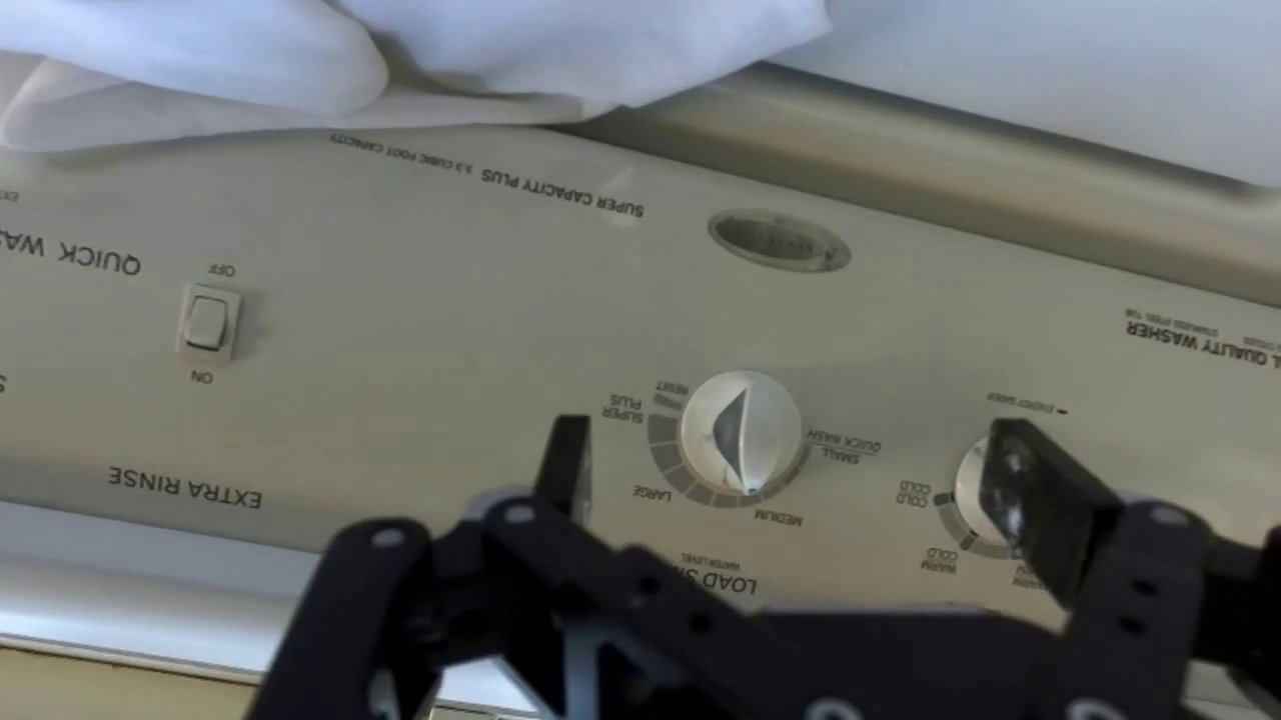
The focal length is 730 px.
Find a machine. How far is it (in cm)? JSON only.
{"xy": [798, 273], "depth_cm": 24.8}
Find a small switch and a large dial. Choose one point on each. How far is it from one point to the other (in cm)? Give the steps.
Small switch: pixel (206, 316), depth ~ 22.1 cm
Large dial: pixel (741, 418), depth ~ 22.4 cm
Offset across the image ~ 16.4 cm
Depth offset = 22.4 - 22.1 = 0.3 cm
Distance = sqrt(offset across the image**2 + depth offset**2) = sqrt(16.4**2 + 0.3**2) = 16.4 cm
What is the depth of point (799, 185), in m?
0.28
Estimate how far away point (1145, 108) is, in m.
0.24
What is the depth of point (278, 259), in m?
0.23
